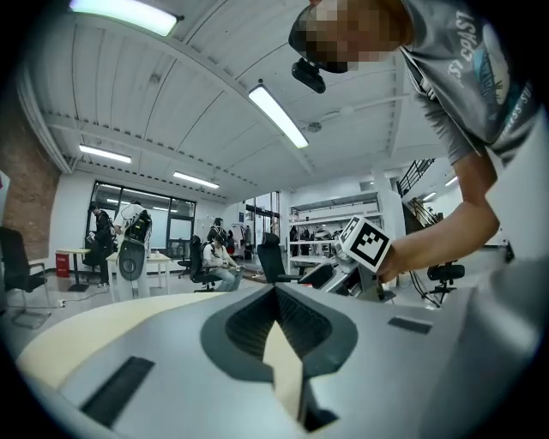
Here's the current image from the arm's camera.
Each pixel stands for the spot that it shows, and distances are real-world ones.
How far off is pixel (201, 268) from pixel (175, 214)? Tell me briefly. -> The Euclidean distance from pixel (175, 214) to pixel (201, 268) measures 10.3 ft.
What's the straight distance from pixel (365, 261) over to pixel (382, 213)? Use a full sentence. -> In the real scene, pixel (365, 261) and pixel (382, 213) are separated by 8.5 ft, point to point.
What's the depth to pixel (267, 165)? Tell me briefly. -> Pixel (267, 165) lies at roughly 10.3 ft from the camera.
